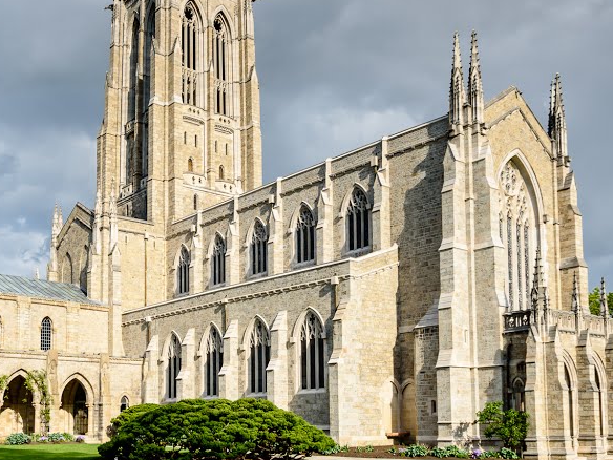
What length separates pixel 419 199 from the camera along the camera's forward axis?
1654 inches

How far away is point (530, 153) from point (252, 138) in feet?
92.0

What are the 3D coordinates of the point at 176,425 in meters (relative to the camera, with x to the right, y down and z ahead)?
(-3.90, 5.89, 26.43)

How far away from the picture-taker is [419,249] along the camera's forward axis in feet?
136

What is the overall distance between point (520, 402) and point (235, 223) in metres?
23.3

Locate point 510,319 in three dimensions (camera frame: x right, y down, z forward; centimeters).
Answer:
(838, 369, 3751)

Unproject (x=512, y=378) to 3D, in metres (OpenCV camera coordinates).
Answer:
(8.28, 5.98, 36.76)

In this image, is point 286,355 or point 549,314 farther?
point 286,355

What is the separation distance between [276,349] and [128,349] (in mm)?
16921

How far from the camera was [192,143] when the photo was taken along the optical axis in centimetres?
6593

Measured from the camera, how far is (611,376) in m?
38.3

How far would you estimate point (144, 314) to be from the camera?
55128 millimetres

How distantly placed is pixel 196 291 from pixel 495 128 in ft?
74.1

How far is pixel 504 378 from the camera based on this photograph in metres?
37.0

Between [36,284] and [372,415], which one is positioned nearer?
[372,415]

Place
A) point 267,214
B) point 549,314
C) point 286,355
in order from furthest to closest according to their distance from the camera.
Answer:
point 267,214
point 286,355
point 549,314

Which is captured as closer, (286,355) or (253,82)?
(286,355)

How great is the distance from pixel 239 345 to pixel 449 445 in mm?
13827

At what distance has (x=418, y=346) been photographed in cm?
3942

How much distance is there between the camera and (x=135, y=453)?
26993mm

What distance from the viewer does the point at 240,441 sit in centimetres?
2621

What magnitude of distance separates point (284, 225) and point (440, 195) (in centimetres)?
1233

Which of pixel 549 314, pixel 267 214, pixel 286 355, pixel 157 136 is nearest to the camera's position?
pixel 549 314
